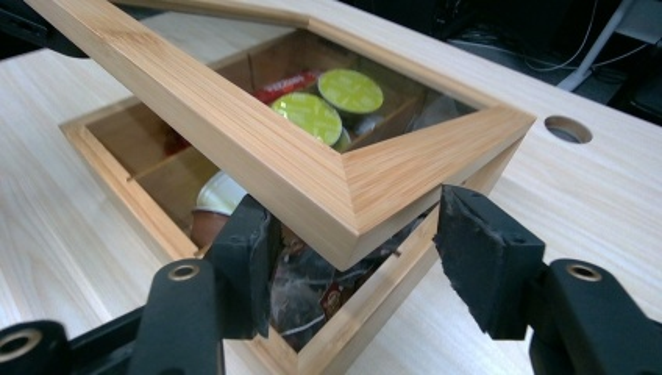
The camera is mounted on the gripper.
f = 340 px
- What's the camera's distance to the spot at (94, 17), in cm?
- 15.5 centimeters
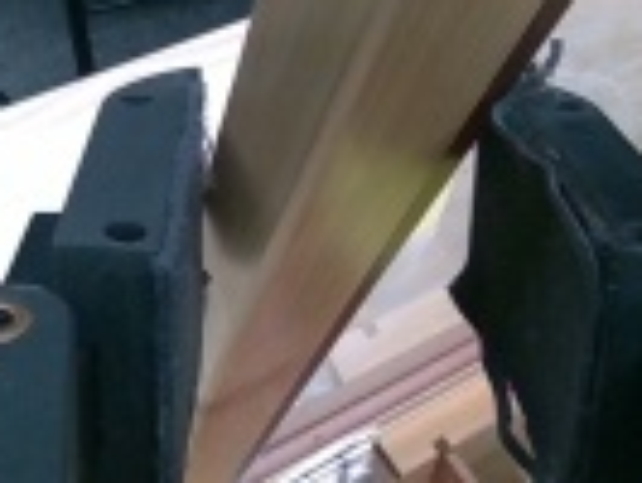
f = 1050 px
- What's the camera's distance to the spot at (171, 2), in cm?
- 152.6 centimeters
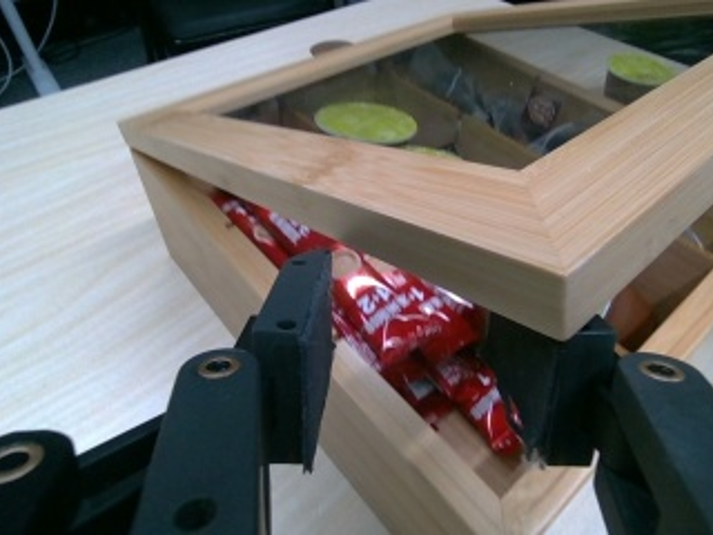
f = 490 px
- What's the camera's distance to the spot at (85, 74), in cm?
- 177.2 centimeters
